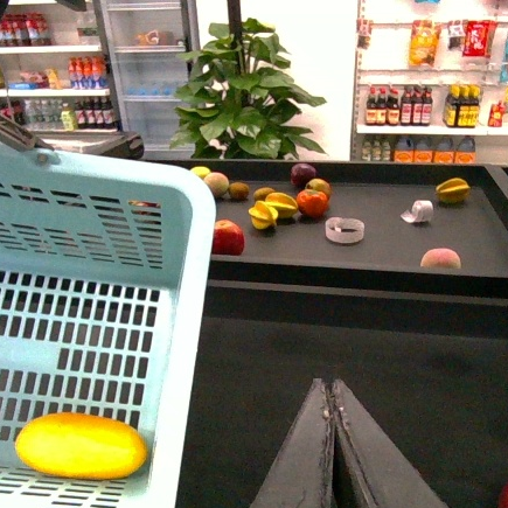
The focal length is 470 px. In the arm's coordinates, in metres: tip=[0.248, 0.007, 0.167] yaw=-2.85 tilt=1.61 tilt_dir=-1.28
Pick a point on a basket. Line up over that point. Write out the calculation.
Basket: at (46, 234)
Spot straight below the gripper: below the image
Gap right in the image ≈ -0.226 m
Gap up in the image ≈ 0.322 m
Image right, in the arm's axes = (cos(yaw), sin(yaw)) = (cos(-2.85), sin(-2.85)) = (-0.958, -0.287)
Image up, in the arm's axes = (-sin(yaw), cos(yaw)) = (0.287, -0.958)
Move = gap right × image right + gap up × image up = -0.226 × (-0.958, -0.287) + 0.322 × (0.287, -0.958) = (0.309, -0.244) m
New position = tip + move = (0.248, 0.007) + (0.309, -0.244) = (0.557, -0.237) m
Length of the move = √(0.309² + (-0.244)²) = 0.394 m
Already lined up (within 0.02 m)? 0.394 ≥ 0.02, so no
